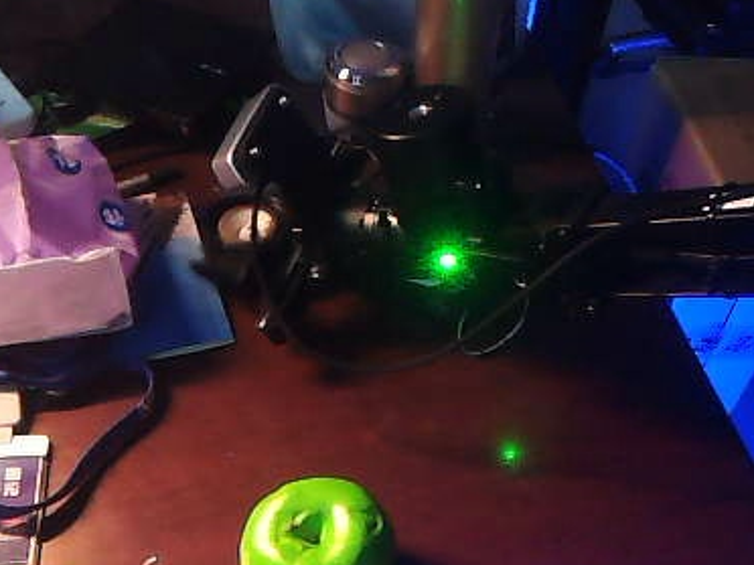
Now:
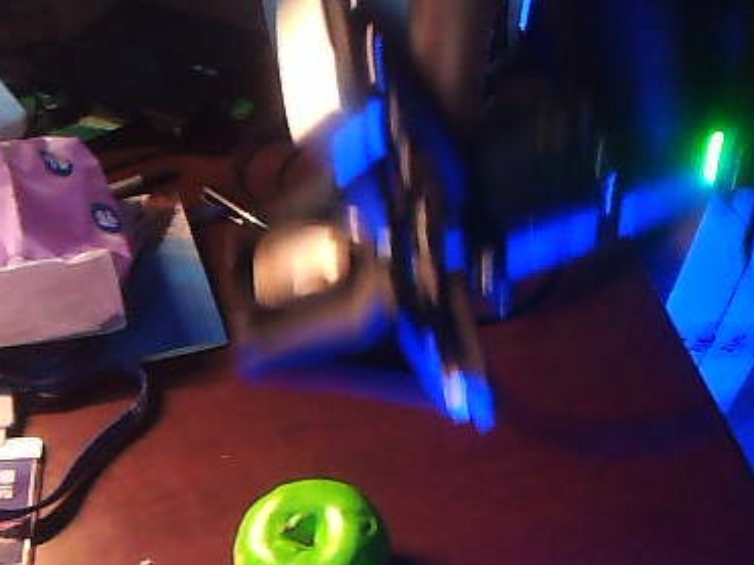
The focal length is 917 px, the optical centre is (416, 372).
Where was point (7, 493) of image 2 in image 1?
[13, 490]
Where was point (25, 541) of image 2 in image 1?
[31, 538]
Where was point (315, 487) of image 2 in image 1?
[321, 485]
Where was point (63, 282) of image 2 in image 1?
[70, 280]
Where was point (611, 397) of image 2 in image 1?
[616, 397]
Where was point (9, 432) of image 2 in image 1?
[15, 429]
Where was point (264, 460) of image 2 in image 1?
[270, 458]
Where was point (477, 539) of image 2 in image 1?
[482, 538]
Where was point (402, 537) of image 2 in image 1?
[407, 536]
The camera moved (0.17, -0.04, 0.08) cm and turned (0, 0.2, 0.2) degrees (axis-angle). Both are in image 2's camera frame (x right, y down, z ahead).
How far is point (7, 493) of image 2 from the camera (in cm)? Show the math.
Same point in image 1: (13, 490)
Lens distortion: small
Corrected for the turn = (13, 490) rotated by (0, -0.2, -0.2) degrees = (10, 492)
Disparity in x = 10 - 7 = 3 px, too small to triangulate
Depth by eye ≈ 54.3 cm
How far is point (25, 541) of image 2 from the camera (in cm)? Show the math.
Same point in image 1: (31, 538)
Lens distortion: small
Corrected for the turn = (31, 538) rotated by (0, -0.2, -0.2) degrees = (28, 540)
Disparity in x = 28 - 25 = 3 px, too small to triangulate
Depth by eye ≈ 52.5 cm
